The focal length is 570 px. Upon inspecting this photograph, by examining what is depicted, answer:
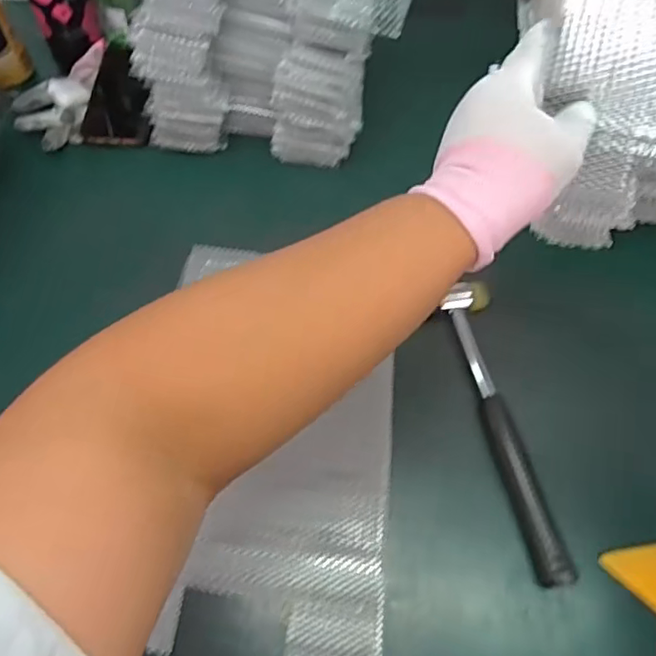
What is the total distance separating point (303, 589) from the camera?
418mm

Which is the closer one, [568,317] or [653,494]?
[653,494]

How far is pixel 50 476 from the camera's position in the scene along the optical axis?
0.20 meters

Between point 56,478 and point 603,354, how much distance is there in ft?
1.60

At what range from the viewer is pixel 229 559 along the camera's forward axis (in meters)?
0.42

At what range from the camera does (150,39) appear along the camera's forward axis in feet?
1.55

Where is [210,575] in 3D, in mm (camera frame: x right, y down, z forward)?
(-84, 173, 416)

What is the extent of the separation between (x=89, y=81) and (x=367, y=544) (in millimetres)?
606

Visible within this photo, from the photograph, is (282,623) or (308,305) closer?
(308,305)

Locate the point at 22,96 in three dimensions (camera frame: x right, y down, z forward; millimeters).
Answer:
(-369, -278, 626)

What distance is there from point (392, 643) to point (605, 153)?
15.96 inches

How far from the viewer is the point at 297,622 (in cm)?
40.8

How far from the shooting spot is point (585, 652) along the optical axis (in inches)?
16.23

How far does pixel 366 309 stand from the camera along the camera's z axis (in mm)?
285

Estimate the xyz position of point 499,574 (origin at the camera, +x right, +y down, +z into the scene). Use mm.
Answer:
(117, 169, 432)

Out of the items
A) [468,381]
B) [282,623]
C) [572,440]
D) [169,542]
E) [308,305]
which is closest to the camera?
[169,542]

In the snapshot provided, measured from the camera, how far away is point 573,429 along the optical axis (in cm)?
54.5

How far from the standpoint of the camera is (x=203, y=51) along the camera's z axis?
18.95 inches

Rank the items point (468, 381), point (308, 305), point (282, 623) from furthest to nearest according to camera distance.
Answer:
point (468, 381) → point (282, 623) → point (308, 305)

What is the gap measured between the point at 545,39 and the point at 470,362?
0.26 m

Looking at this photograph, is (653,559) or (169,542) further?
(653,559)

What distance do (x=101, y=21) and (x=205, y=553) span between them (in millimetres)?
641

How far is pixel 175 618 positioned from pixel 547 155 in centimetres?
37.4
